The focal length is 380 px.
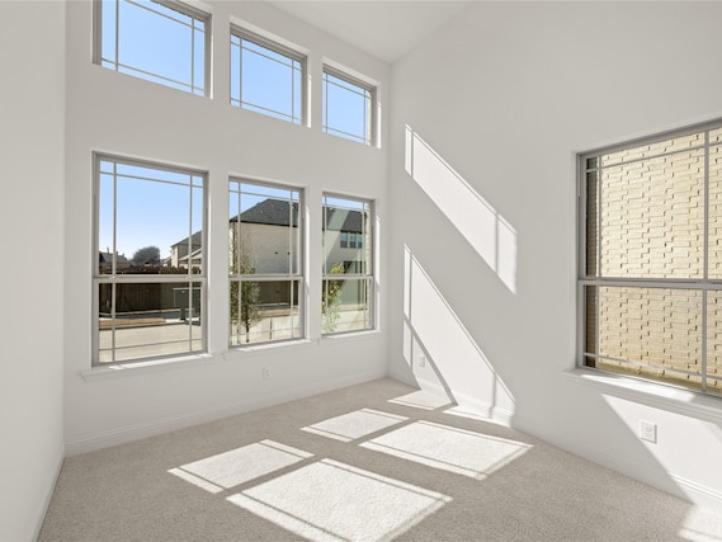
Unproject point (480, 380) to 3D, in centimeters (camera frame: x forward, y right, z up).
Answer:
(367, 115, -105)

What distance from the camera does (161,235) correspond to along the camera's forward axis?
3.33m

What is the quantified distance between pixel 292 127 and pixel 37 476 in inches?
133

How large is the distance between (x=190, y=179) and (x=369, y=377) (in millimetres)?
2956

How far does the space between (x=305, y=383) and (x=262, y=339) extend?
68 cm

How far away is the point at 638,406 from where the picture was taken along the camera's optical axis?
2.53 meters

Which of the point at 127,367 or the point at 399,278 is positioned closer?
the point at 127,367

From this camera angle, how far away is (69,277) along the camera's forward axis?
2.80m

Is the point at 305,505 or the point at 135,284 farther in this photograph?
the point at 135,284

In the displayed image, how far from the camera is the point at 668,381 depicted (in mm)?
2545

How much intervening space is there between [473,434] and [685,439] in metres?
1.41

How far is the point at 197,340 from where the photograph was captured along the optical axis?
3.52m

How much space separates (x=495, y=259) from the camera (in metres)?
3.49

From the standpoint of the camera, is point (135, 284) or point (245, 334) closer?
point (135, 284)

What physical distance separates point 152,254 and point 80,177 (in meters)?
0.77

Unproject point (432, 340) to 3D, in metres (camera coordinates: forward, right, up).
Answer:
(4.22, 0.79, -0.77)

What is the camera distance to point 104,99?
116 inches

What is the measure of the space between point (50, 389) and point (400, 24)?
443 centimetres

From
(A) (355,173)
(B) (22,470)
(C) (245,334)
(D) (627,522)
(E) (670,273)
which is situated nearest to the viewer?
(B) (22,470)

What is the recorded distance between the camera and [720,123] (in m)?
2.30

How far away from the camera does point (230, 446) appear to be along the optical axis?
2971mm

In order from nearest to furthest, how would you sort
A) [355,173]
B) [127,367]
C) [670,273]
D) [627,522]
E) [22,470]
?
[22,470] → [627,522] → [670,273] → [127,367] → [355,173]

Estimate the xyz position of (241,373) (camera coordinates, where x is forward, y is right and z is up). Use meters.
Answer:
(3.66, -1.14, -0.98)
